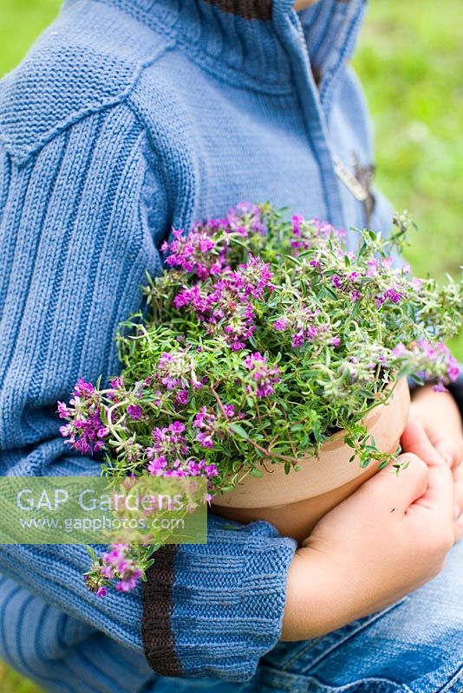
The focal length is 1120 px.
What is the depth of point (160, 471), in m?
0.618
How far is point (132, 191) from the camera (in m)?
0.701
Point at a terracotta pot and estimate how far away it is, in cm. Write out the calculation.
Position in the image: (316, 476)
Opposite edges: (238, 521), (407, 417)
Size in pixels = sqrt((407 - 238)**2 + (521 - 417)**2) = 198 px
Physical size ~ 12.4 cm
Distance = focal length * physical size / size in pixels = 1120 * 12.4 / 198 = 70.1 cm
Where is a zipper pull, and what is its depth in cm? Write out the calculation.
Position in the image: (349, 180)
Opposite edges: (333, 154), (366, 200)
Size in pixels = sqrt((366 - 333)**2 + (200 - 154)**2) = 57 px
Physical size ~ 4.6 cm
Distance = focal length * physical size / size in pixels = 1120 * 4.6 / 57 = 90.4 cm
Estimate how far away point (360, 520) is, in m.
0.713
